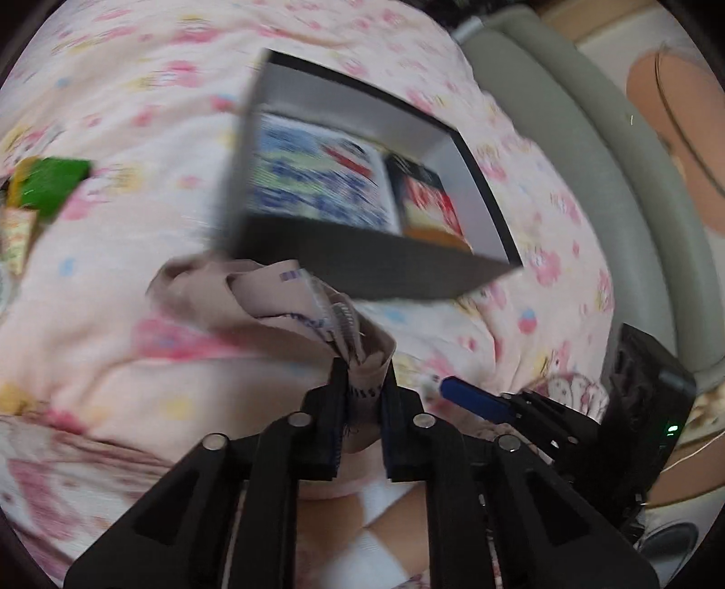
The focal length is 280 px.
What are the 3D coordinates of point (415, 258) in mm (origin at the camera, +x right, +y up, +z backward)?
(41, 28, -203)

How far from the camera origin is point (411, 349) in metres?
0.25

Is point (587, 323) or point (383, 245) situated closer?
point (383, 245)

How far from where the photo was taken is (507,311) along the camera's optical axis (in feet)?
1.10

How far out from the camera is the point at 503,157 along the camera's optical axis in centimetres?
44.4

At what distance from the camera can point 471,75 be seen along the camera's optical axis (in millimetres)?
722

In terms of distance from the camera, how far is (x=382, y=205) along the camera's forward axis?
28.2cm

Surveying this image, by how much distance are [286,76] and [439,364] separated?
34.3 cm

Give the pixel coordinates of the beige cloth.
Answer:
(272, 299)

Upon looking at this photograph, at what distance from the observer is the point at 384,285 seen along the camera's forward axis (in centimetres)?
24.4

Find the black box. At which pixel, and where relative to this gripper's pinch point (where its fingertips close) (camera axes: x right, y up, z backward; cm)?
[362,267], offset (0.2, 5.6, -7.2)

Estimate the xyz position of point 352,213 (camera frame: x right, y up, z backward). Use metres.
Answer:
(-0.007, 0.078, -0.255)

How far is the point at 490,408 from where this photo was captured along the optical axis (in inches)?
6.15

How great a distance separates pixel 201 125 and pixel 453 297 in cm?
35.9

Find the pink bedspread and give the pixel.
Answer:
(136, 149)

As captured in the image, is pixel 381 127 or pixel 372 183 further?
pixel 381 127

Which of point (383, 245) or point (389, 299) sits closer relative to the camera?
point (383, 245)

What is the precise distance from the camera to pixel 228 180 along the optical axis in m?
0.23

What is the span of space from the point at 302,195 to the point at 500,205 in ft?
1.12

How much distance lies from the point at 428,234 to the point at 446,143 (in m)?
0.19
